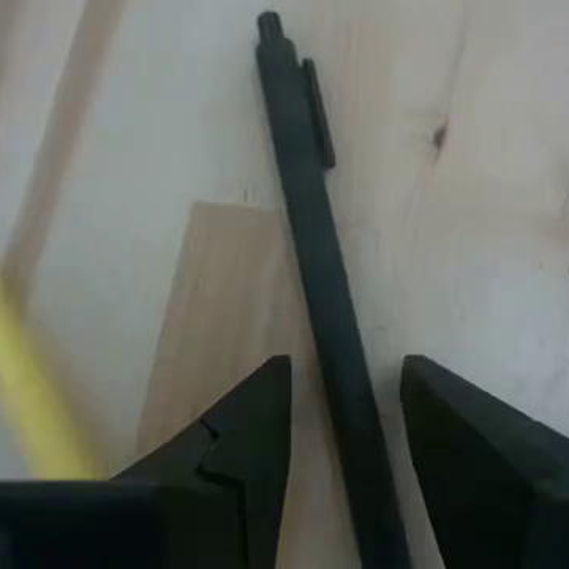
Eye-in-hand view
Centering the claw on the yellow marker at (7, 357) means moving it 7.5 cm to the left and 0.2 cm up.
